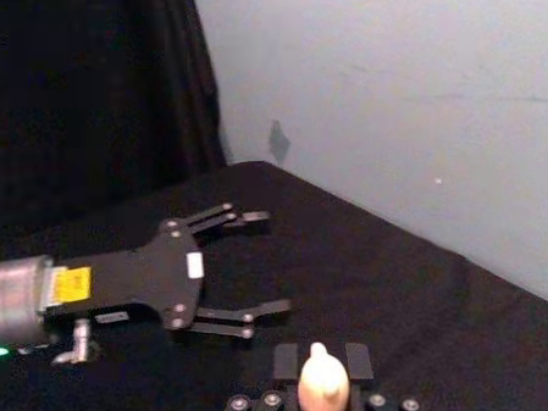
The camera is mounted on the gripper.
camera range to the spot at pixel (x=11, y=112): 79.2 cm.
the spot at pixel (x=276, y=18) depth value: 64.8 cm.
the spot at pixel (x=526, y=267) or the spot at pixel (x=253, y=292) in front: The spot at pixel (x=526, y=267).
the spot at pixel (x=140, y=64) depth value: 87.4 cm.
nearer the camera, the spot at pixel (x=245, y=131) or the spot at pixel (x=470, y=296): The spot at pixel (x=470, y=296).
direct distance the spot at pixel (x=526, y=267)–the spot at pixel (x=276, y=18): 44.3 cm.
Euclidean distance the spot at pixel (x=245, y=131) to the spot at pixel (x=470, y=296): 53.4 cm.
